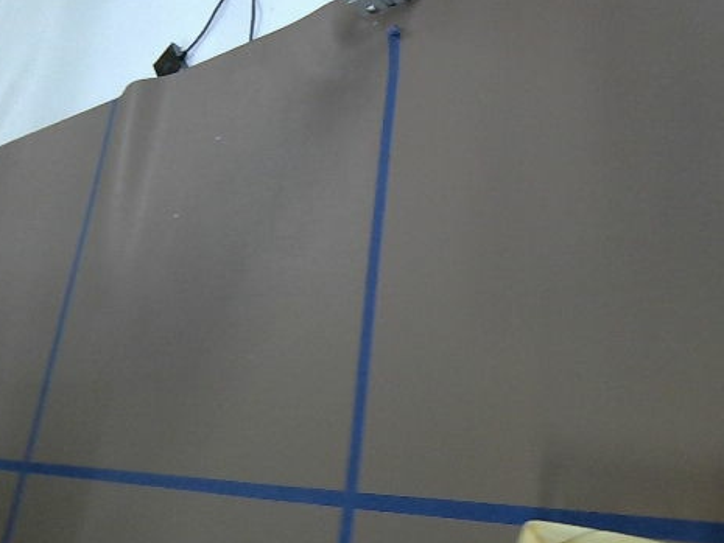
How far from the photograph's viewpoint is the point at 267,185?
60.7 cm

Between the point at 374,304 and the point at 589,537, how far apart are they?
0.23 meters

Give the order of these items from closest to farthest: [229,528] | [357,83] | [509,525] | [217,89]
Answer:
[509,525] < [229,528] < [357,83] < [217,89]

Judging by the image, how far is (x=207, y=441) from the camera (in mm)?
564

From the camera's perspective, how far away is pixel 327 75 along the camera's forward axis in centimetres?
60.0

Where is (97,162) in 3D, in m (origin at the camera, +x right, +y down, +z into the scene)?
(-0.290, -0.120, 0.801)

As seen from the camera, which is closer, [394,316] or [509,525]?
[509,525]

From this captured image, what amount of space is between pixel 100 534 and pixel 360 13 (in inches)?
19.00

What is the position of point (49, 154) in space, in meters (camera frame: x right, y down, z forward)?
(-0.378, -0.142, 0.885)

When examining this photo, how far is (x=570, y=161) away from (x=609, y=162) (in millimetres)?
25

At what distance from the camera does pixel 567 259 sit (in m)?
0.42

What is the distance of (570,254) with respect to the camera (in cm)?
41.5

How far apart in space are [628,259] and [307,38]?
37.0 centimetres

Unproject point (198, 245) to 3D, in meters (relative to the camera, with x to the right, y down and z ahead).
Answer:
(-0.144, -0.024, 0.644)

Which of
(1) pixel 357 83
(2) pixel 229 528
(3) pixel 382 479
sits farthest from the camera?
(1) pixel 357 83

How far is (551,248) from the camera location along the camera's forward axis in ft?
1.39

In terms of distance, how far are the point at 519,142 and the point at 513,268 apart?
0.09 meters

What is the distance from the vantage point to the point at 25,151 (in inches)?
36.59

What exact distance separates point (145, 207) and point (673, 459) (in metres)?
0.54

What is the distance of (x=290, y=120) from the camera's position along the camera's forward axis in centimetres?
61.4

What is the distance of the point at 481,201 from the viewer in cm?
46.5

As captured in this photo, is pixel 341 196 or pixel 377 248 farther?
pixel 341 196

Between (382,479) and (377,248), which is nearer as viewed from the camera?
(382,479)
